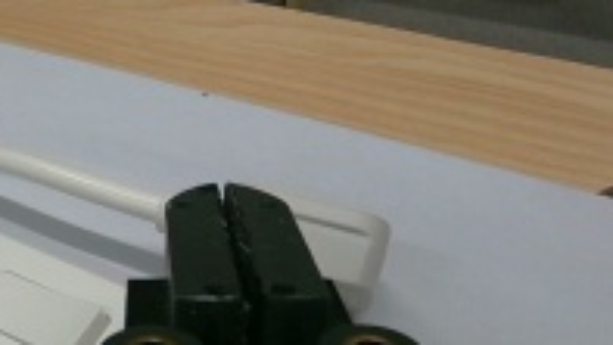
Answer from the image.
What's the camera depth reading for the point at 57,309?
135 millimetres
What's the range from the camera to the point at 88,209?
191 millimetres
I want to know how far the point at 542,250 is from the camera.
191 millimetres
